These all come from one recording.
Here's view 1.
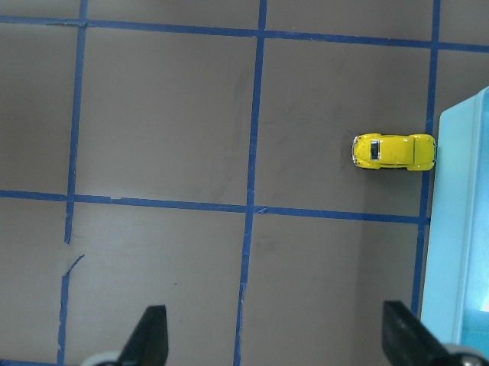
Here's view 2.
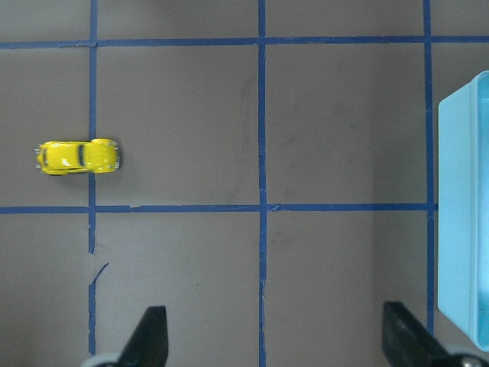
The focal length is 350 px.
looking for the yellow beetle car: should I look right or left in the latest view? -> left
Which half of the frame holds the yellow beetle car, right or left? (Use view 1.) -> right
